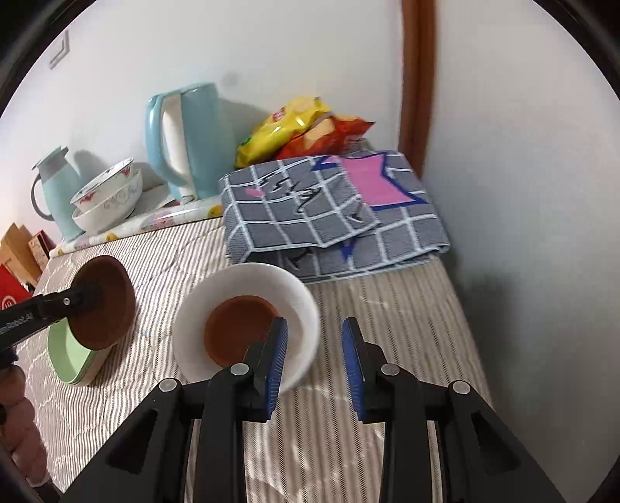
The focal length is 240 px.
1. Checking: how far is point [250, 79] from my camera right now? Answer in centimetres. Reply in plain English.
The scene depth at point [250, 79] is 35.5 centimeters.
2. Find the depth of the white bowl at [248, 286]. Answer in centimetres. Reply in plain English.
As far as I can tell, the white bowl at [248, 286] is 21.3 centimeters from the camera.
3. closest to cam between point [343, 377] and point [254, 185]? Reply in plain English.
Between point [254, 185] and point [343, 377], the nearer to the camera turns out to be point [343, 377].
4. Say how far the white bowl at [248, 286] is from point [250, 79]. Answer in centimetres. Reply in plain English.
A straight line from the white bowl at [248, 286] to point [250, 79] would be 41.4 centimeters long.
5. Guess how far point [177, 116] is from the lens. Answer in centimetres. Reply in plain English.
From the lens, point [177, 116] is about 26.3 centimeters away.
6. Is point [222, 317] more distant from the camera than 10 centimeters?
Yes.
